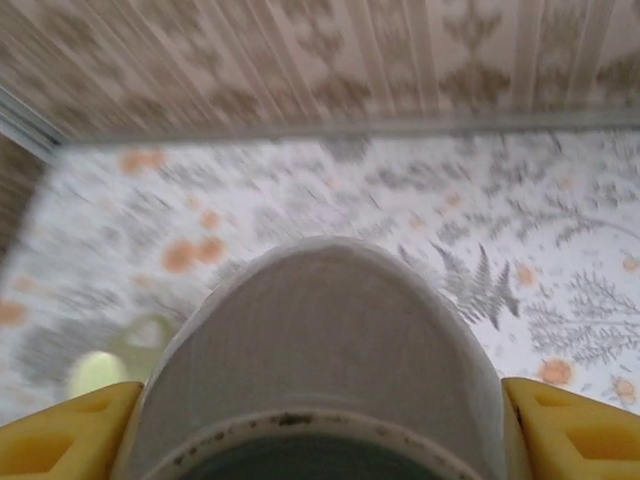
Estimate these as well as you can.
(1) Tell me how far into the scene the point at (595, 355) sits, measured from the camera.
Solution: 34.5 centimeters.
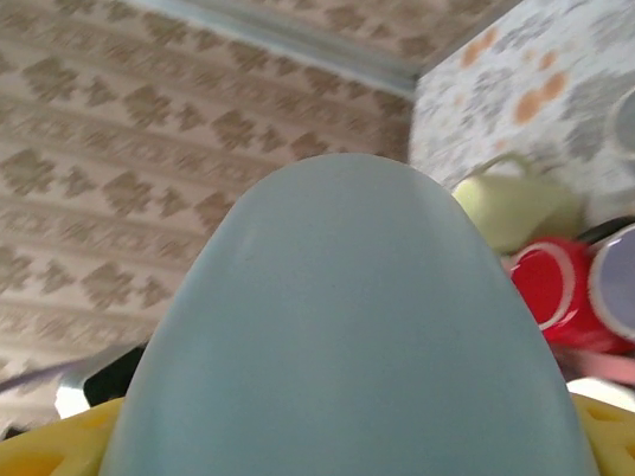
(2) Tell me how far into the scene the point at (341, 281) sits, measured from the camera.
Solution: 7.3 centimeters.
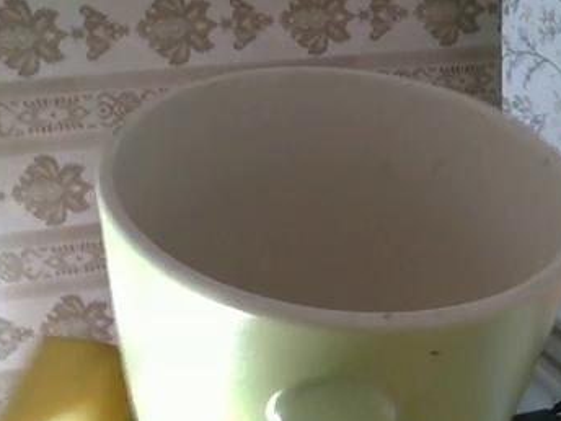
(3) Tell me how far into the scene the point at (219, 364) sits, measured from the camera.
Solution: 8.3 centimeters.
